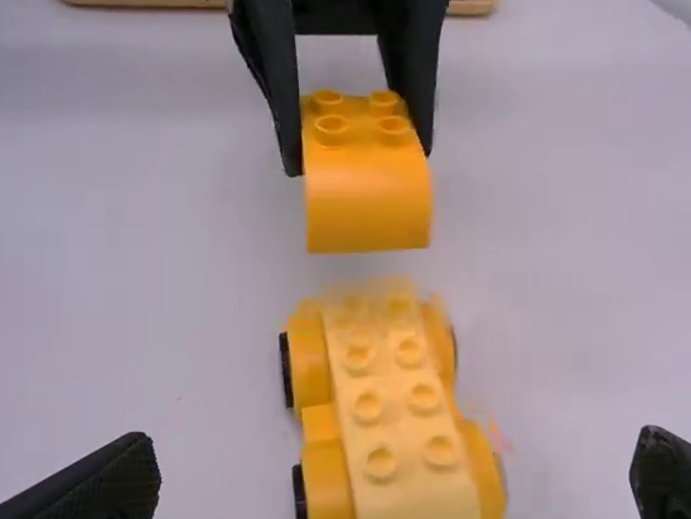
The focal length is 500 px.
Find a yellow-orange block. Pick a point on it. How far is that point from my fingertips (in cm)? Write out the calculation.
Where the fingertips would meet: at (393, 457), depth ≈ 9.5 cm
Yellow-orange block: at (370, 200), depth ≈ 12.1 cm
Forward = object depth - fingertip depth = 12.1 - 9.5 = 2.6 cm
Right of the fingertips ≈ -0.6 cm
Down from the fingertips ≈ -5.3 cm
Total distance = √(forward² + right² + down²) = √(2.6² + (-0.6)² + (-5.3)²) = 5.9 cm
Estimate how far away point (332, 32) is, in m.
0.187
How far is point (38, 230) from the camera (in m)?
0.220
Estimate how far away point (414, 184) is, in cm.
12.2
